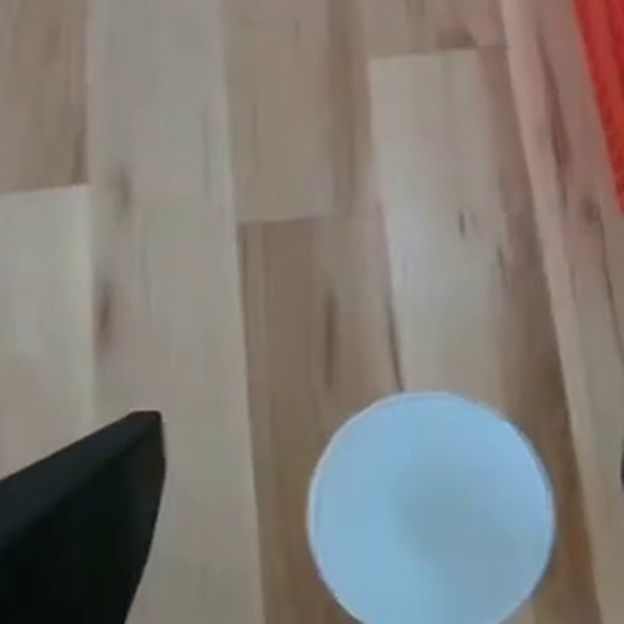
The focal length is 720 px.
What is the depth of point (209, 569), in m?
0.19
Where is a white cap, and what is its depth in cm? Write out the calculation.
Location: (431, 520)
Edge pixels: (307, 519), (554, 519)
Size in the image = 554 - 307 = 247 px
Physical size ≈ 4.4 cm
Distance from the camera = focal length × physical size / size in the image = 720 × 4.4 / 247 = 12.8 cm
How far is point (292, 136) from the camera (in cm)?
21.9
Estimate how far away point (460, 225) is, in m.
0.21
